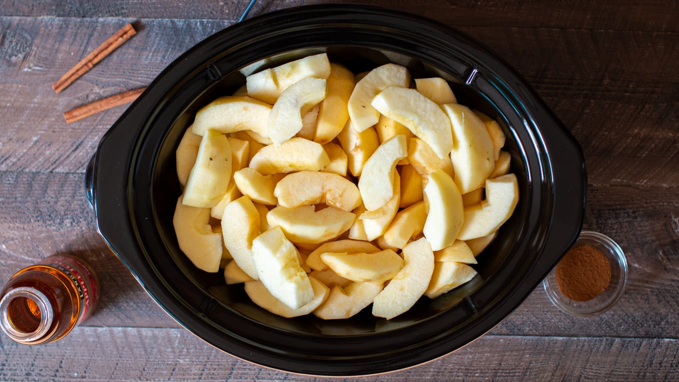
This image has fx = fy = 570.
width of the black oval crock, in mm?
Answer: approximately 366 mm
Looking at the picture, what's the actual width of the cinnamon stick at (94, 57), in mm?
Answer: approximately 11 mm
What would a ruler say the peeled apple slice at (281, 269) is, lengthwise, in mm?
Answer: approximately 62 mm
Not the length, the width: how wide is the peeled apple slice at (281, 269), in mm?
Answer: approximately 32 mm
